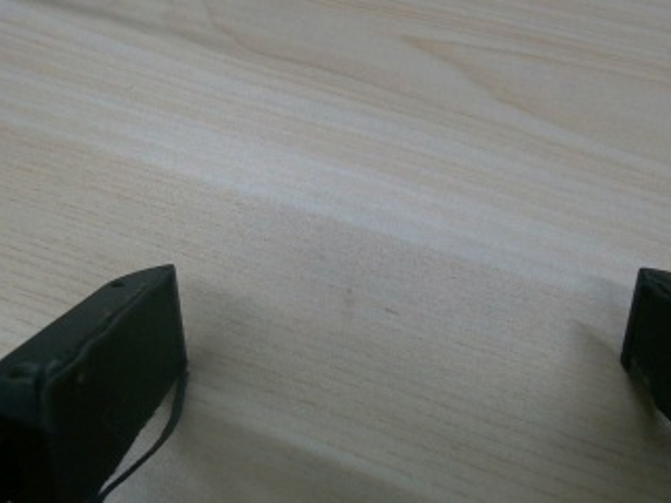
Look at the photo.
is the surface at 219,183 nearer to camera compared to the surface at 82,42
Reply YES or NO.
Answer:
YES
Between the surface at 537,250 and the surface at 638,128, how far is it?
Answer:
It comes to 0.053 metres.
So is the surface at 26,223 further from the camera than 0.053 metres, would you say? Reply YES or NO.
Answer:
YES
